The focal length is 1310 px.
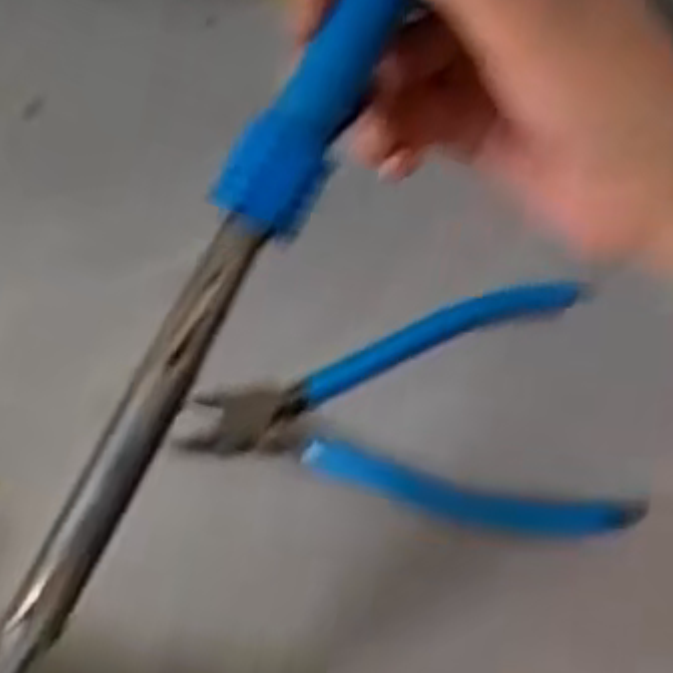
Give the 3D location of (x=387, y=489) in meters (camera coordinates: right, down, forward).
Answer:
(0.017, 0.051, 0.440)

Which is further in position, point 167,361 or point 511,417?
point 511,417

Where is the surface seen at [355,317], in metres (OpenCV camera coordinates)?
(0.007, -0.007, 0.508)

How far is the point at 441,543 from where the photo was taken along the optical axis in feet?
1.414

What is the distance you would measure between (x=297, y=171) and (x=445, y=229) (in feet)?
0.543

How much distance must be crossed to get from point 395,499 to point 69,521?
0.440ft

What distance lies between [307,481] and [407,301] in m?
0.094

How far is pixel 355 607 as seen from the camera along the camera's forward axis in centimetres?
42.5

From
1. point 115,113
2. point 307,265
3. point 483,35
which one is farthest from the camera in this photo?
point 115,113

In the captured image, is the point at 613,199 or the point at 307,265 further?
the point at 307,265

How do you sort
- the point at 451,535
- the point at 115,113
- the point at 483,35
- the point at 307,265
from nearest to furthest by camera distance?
the point at 483,35 → the point at 451,535 → the point at 307,265 → the point at 115,113

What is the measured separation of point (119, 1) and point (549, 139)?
1.020 feet

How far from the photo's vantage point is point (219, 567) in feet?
1.440

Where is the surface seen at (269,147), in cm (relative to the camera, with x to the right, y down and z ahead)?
(-1.7, -4.7, 32.7)

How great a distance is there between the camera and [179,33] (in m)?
0.579

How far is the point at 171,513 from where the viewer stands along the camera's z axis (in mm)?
447

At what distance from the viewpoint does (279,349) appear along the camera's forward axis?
0.513 meters

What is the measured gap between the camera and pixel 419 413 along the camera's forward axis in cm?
45.5

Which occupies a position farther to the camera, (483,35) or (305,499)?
(305,499)

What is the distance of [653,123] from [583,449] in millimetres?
141

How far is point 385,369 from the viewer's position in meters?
0.465

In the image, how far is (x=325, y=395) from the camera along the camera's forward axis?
0.456m
